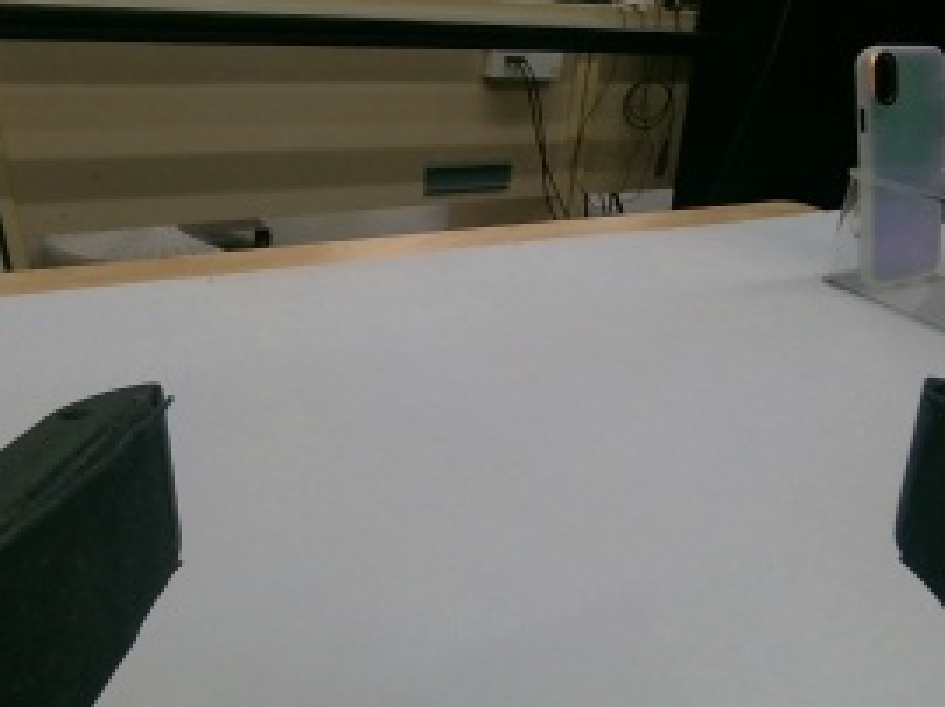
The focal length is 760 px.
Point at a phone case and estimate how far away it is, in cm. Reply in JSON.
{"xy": [901, 162], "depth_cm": 47.3}
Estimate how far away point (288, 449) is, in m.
0.29
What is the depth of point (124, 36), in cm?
99.2
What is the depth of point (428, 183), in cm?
164.7
